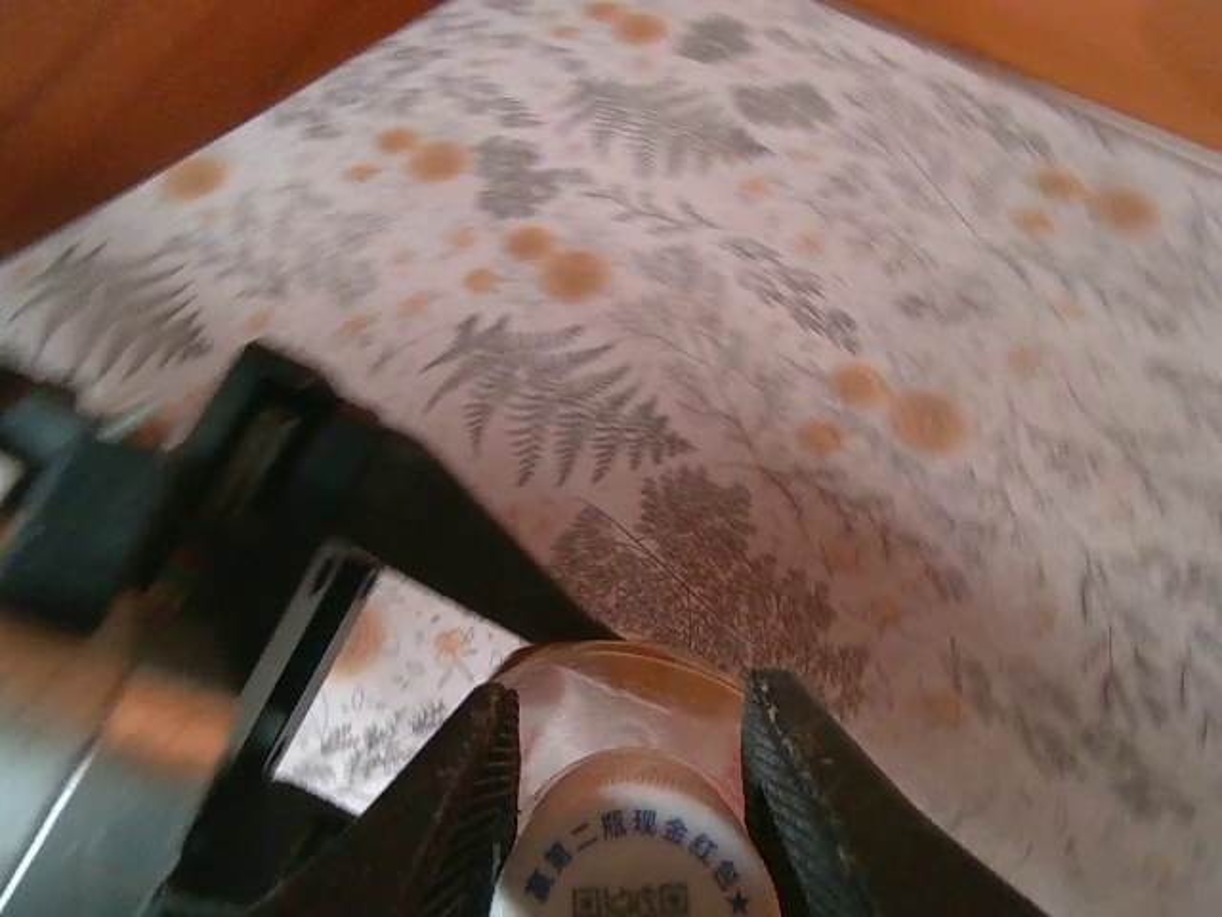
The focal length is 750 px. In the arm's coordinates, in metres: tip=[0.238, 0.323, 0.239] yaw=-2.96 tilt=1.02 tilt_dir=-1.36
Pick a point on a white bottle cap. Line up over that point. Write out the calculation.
White bottle cap: pixel (642, 874)
Going straight down, the gripper lands at: (633, 729)
Gap right in the picture ≈ 0.001 m
Gap up in the picture ≈ -0.017 m
Picture right, in the arm's axes = (cos(yaw), sin(yaw)) = (cos(-2.96), sin(-2.96)) = (-0.984, -0.181)
Picture up, in the arm's axes = (-sin(yaw), cos(yaw)) = (0.181, -0.984)
Move = gap right × picture right + gap up × picture up = 0.001 × (-0.984, -0.181) + (-0.017) × (0.181, -0.984) = (-0.004, 0.017) m
Goal = tip + move = (0.238, 0.323) + (-0.004, 0.017) = (0.234, 0.340) m
Length of the move = √((-0.004)² + 0.017²) = 0.017 m
Lined up already (within 0.02 m)? 0.017 < 0.02, so yes
